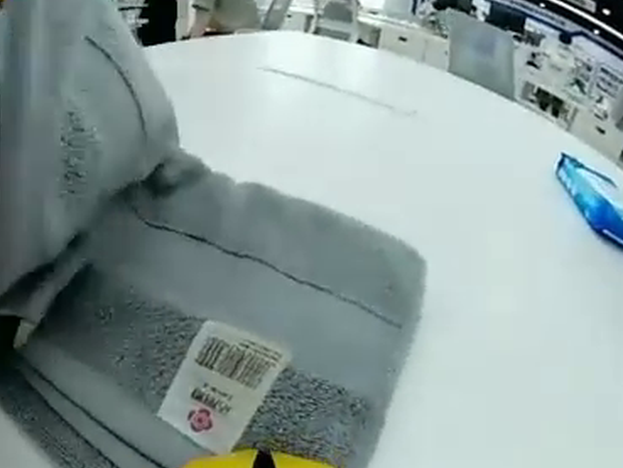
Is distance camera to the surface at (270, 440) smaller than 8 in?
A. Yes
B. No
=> A.
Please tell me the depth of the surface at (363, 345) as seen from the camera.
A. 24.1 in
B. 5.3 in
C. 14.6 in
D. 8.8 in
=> B.
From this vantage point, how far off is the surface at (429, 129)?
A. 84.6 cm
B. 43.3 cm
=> B.
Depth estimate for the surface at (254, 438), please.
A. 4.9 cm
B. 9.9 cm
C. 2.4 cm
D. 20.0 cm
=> B.
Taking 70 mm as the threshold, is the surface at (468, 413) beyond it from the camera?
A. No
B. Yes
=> B.
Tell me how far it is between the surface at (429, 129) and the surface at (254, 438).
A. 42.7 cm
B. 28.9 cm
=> A.
